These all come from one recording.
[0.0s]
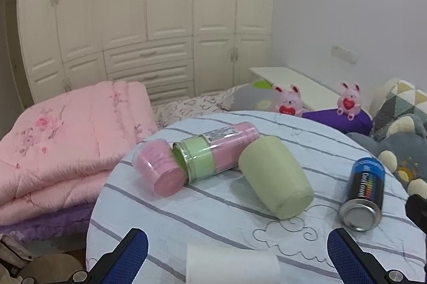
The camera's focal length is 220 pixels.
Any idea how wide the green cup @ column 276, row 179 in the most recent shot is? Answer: 7.3 centimeters.
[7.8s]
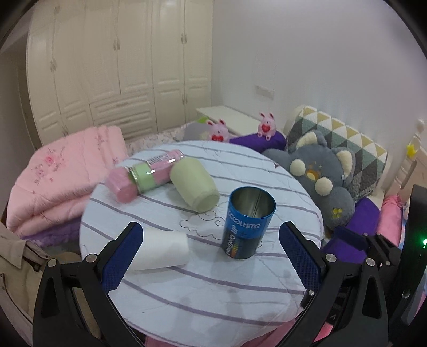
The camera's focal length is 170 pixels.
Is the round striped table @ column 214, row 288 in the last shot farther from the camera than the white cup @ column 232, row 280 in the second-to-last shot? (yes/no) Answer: Yes.
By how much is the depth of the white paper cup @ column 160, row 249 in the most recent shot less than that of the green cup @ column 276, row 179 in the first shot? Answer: 6.8 centimeters.
